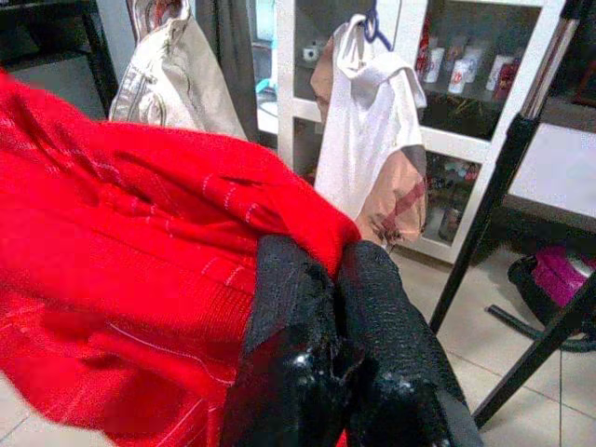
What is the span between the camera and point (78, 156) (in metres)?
0.124

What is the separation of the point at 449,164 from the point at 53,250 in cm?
104.6

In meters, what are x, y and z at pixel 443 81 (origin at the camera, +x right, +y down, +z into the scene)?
(0.373, -0.347, 0.932)

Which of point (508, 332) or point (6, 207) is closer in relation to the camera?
point (6, 207)

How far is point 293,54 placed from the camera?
1021 mm

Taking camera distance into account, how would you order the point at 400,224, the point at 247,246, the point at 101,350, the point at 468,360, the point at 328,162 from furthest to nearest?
the point at 468,360, the point at 328,162, the point at 400,224, the point at 101,350, the point at 247,246

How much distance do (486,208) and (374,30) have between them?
31.3cm

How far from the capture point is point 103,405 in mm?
150

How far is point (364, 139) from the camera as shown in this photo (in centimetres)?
54.0

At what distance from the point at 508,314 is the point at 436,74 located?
0.721 metres

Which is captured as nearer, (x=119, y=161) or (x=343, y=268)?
(x=343, y=268)

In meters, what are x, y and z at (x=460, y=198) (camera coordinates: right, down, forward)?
(0.474, -0.057, 1.065)

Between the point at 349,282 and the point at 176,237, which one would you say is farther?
the point at 176,237

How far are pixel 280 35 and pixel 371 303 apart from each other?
1.068 m

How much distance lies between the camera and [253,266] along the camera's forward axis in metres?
0.099

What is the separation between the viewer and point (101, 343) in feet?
0.418

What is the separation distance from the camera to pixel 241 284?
9.7cm

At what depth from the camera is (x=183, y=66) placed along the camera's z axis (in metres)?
0.657

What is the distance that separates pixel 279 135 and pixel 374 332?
3.827 ft

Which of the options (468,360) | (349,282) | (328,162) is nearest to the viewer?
(349,282)

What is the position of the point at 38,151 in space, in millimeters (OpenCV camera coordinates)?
(-91, -24, 131)

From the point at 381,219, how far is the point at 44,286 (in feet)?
1.358

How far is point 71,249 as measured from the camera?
0.112 m
